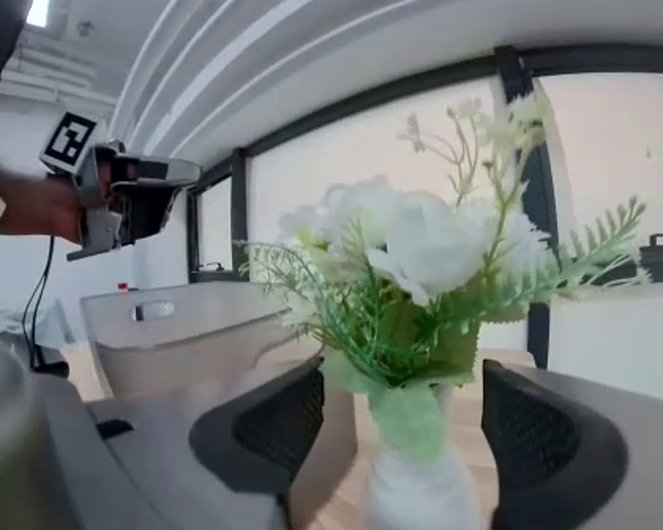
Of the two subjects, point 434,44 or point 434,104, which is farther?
point 434,104

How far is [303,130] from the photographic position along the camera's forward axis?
122.0 centimetres

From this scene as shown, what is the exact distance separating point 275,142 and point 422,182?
3.146 feet

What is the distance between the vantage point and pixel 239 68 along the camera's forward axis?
103.6 centimetres

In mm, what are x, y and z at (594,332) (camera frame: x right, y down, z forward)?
(861, 264, 489)

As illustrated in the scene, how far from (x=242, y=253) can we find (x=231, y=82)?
100.7cm

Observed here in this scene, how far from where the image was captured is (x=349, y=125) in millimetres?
1069

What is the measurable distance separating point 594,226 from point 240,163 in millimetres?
1918

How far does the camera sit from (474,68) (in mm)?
640

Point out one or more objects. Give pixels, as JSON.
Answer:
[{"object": "small white vase", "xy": [415, 502]}, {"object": "basket", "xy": [187, 327]}, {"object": "blooms", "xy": [425, 238]}]

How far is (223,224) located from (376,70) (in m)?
1.490

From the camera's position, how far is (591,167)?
0.450 m

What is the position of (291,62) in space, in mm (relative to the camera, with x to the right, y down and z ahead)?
(-229, -866, 864)

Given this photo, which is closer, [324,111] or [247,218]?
[324,111]

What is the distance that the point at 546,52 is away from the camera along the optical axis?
16.94 inches

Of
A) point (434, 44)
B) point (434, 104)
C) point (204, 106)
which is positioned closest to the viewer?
point (434, 44)

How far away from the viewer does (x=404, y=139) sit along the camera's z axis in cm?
89.7

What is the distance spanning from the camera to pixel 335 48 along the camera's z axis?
0.710m
